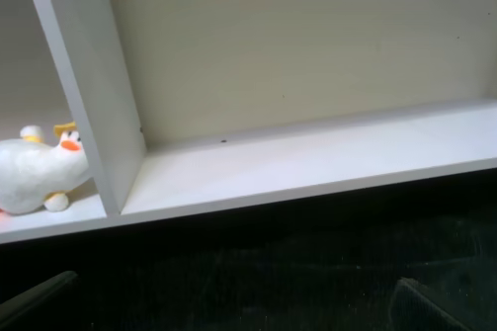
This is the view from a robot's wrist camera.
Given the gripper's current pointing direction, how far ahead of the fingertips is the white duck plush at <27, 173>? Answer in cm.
18.8 cm.

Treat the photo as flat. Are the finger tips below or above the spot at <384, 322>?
Above.

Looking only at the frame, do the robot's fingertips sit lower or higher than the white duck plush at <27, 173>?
Lower.

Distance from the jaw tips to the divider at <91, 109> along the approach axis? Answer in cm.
19.1 cm.

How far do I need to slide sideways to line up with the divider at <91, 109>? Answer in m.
Left: 0.126 m.

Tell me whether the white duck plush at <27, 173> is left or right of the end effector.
Left.

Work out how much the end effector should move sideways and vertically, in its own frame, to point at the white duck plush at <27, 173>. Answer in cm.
Left: 19.8 cm, down: 6.1 cm.

